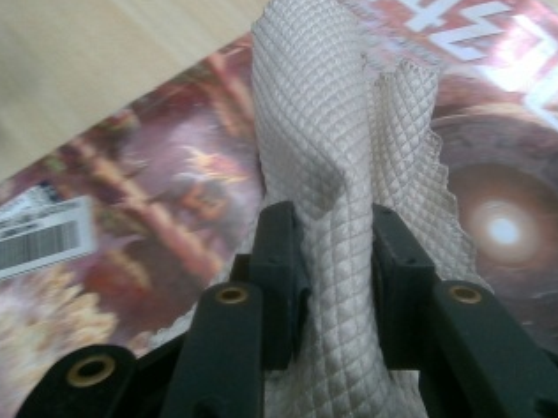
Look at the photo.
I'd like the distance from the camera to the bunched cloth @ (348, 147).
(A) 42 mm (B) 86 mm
B

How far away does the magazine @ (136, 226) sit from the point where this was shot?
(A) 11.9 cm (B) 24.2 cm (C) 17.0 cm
A

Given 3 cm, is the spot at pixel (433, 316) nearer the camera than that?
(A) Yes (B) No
B

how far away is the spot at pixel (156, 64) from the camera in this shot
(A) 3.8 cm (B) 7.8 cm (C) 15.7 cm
C

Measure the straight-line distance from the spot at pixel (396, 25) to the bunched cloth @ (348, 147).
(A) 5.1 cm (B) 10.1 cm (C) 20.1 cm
B

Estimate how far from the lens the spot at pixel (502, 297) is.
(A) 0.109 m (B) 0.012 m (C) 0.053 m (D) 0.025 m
A

